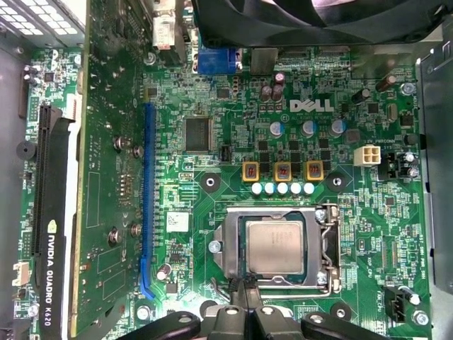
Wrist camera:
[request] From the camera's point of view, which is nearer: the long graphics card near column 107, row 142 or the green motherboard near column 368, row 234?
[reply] long graphics card
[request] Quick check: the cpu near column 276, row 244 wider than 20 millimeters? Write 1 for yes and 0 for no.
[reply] 1
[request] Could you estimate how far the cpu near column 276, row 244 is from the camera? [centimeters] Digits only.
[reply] 15.8
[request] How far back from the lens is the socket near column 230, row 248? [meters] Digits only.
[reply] 0.161
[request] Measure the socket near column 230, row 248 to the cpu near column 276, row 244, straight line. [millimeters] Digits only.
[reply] 26
